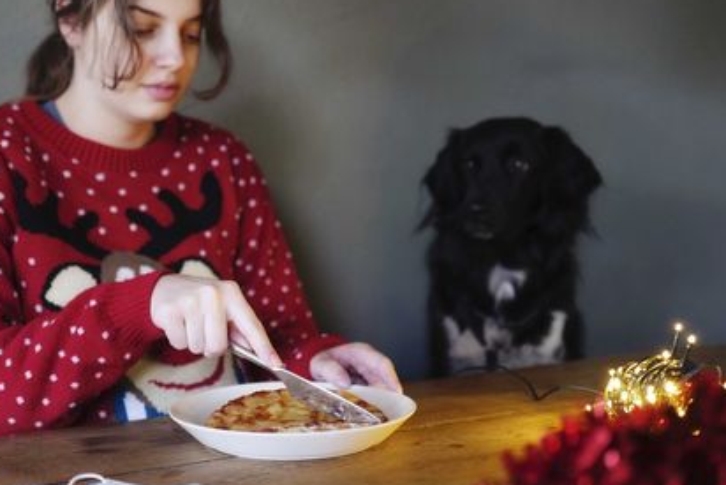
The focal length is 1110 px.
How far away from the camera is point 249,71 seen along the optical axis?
214 cm

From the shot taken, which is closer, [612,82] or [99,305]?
[99,305]

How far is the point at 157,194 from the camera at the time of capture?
5.37 ft

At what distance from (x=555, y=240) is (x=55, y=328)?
1.31 metres

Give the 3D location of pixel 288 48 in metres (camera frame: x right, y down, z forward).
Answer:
(-0.15, -0.38, 2.17)

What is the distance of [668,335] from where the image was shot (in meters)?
2.77

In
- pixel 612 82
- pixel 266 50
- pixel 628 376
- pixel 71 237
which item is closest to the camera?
pixel 628 376

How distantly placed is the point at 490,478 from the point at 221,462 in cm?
26

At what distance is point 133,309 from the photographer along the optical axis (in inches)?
47.4

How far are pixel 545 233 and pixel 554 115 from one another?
1.17ft

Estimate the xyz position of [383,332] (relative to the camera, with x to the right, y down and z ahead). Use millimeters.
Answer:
(44, 193, 2384)

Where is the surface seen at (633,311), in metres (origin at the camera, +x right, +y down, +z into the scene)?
(0.67, 0.17, 2.73)

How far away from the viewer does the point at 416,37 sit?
2.32 metres

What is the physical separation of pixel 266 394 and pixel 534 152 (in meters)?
1.15

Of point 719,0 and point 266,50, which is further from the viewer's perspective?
point 719,0

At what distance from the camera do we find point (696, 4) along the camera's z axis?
106 inches

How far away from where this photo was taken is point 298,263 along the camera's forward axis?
2258 mm

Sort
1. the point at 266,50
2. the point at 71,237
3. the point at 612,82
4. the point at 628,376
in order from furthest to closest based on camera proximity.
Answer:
the point at 612,82, the point at 266,50, the point at 71,237, the point at 628,376

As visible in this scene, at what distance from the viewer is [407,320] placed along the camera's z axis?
2.41m

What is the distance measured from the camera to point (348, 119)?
7.44 ft

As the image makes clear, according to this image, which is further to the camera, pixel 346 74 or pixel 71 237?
pixel 346 74

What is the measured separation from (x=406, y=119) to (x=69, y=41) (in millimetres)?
889

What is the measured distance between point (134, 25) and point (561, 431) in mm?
1024
